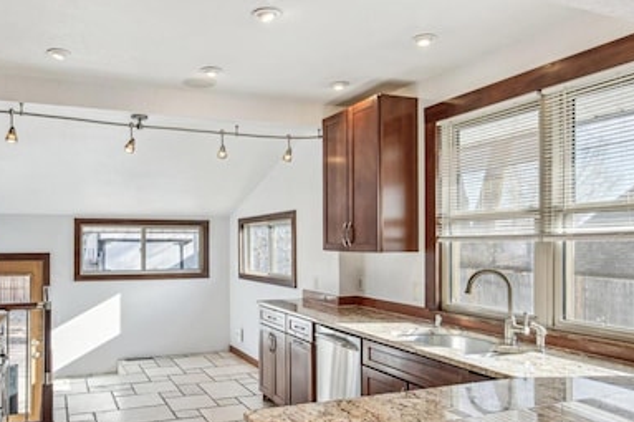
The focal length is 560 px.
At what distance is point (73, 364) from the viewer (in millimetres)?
6113

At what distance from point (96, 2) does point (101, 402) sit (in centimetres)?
386

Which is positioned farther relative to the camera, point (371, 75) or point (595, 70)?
point (371, 75)

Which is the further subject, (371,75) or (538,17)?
(371,75)

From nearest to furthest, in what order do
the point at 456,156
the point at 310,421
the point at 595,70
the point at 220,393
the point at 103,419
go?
the point at 310,421 < the point at 595,70 < the point at 456,156 < the point at 103,419 < the point at 220,393

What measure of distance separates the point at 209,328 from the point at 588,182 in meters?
5.25

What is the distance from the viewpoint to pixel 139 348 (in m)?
6.59

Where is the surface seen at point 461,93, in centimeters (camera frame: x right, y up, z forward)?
(89, 73, 365)

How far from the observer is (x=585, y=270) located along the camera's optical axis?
9.61 ft

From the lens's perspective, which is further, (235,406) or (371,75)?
(235,406)

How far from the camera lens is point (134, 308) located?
6598 mm

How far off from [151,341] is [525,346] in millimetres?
4931

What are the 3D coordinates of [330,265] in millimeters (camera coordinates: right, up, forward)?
(104, -485, 4871)

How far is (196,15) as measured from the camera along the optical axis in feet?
8.69

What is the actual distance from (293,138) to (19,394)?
10.9 ft

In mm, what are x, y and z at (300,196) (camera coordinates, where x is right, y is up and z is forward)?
(-179, 140, 5535)

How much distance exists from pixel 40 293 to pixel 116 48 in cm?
413

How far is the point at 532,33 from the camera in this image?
10.2ft

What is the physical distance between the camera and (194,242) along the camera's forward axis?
282 inches

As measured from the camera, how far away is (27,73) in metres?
3.43

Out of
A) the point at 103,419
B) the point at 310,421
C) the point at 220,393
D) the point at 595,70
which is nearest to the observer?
the point at 310,421

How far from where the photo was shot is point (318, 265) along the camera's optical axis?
5.11 metres

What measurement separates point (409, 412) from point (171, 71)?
2658 millimetres
